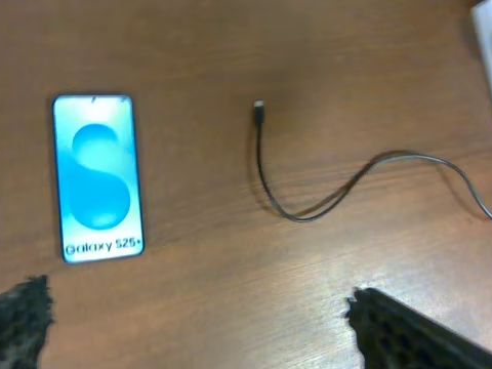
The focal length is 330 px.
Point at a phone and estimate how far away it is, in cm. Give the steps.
Pixel: (101, 235)
Endpoints: (92, 94), (103, 259)
Size in pixels = sqrt((103 - 92)^2 + (259 - 94)^2) = 165 px
Real size ≈ 16.2 cm
Depth = focal length * real size / size in pixels = 330 * 16.2 / 165 = 32.4 cm
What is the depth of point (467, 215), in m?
0.454
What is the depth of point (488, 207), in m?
0.467
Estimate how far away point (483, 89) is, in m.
0.489
